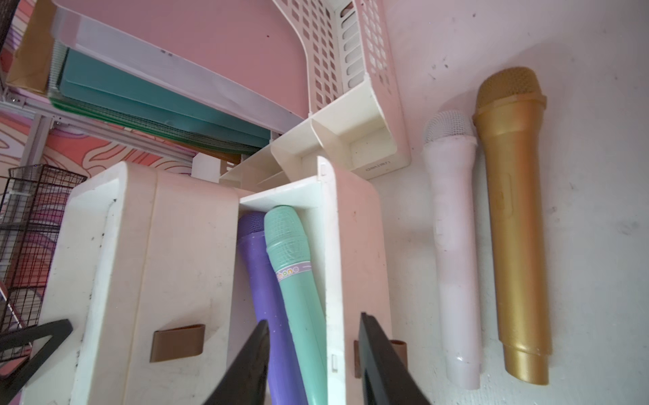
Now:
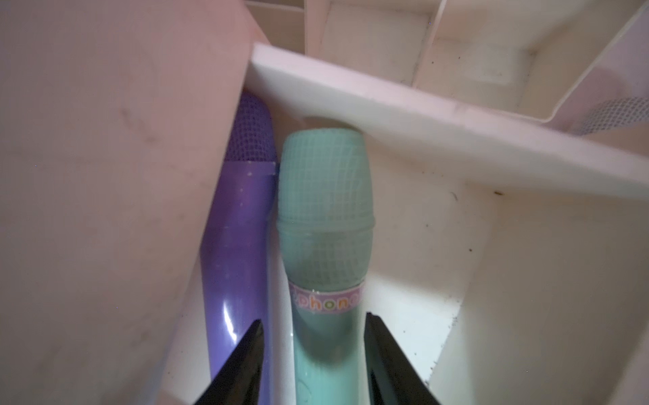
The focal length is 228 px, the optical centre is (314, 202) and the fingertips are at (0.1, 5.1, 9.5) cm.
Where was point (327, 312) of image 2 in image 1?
[285, 277]
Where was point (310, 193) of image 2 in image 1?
[269, 233]
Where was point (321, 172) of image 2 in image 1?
[267, 225]
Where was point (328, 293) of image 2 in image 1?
[282, 268]
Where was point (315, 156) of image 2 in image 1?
[269, 220]
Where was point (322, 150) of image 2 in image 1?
[270, 217]
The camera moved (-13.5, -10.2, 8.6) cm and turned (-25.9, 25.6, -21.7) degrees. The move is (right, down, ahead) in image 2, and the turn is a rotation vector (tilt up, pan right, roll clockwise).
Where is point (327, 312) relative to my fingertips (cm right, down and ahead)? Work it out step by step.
In image 1: (285, 277)
Lens distortion: small
Corrected for the turn = (285, 277) rotated by (25.9, -25.6, 21.7) degrees = (160, 135)
Parallax in y = 135 - 312 = -177 px
Pixels from centre = 135 - 202 = -67 px
Depth = (focal length × move down - pixels from centre × move ahead) / parallax = (228 × (-10.2) - (-67) × 8.6) / (-177) = (-2325.6 - (-576.2)) / (-177) = -1749.4 / (-177) = 9.9 cm
Right of the camera ≈ 0.5 cm
Down from the camera ≈ 4.5 cm
From the fingertips = (right, down, depth) - fingertips = (0.5, 4.5, 9.9) - (0.1, 5.1, 9.5) = (0.4, -0.6, 0.4) cm
Would closing now pinch that exact spot? maybe
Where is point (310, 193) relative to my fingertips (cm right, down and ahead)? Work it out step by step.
In image 1: (269, 233)
Lens distortion: small
Corrected for the turn = (269, 233) rotated by (25.9, -25.6, 21.7) degrees = (148, 73)
Parallax in x = 148 - 310 = -162 px
Pixels from centre = 148 - 314 = -166 px
Depth = (focal length × move right - pixels from centre × move ahead) / parallax = (228 × (-13.5) - (-166) × 8.6) / (-162) = (-3078 - (-1427.6)) / (-162) = -1650.4 / (-162) = 10.2 cm
Right of the camera = (x - centre x) × depth / focal length = (310 - 314) × 10.2 / 228 = -0.2 cm
Down from the camera = (y - centre y) × depth / focal length = (193 - 202) × 10.2 / 228 = -0.4 cm
From the fingertips = (right, down, depth) - fingertips = (-0.2, -0.4, 10.2) - (0.1, 5.1, 9.5) = (-0.3, -5.5, 0.7) cm
Would closing now pinch that exact spot? no
